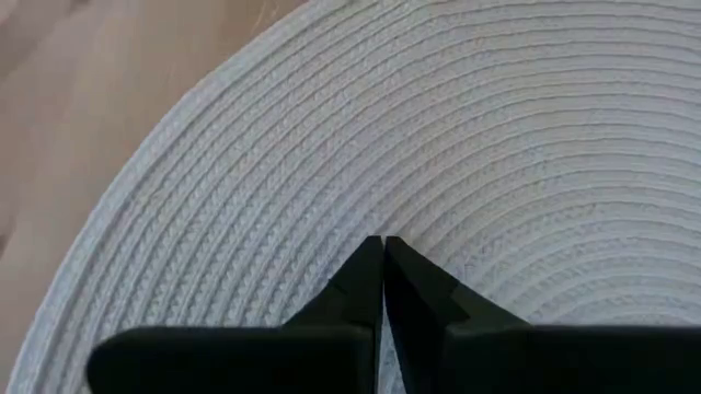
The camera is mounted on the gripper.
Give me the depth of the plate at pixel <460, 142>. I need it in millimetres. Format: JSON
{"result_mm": 108}

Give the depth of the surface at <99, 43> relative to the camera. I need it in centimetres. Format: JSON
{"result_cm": 12.1}

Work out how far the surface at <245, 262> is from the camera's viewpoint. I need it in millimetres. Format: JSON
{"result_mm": 102}

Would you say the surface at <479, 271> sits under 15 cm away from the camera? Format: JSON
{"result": true}

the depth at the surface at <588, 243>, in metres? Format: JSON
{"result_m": 0.101}

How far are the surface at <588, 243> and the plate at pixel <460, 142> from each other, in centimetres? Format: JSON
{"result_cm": 4.7}

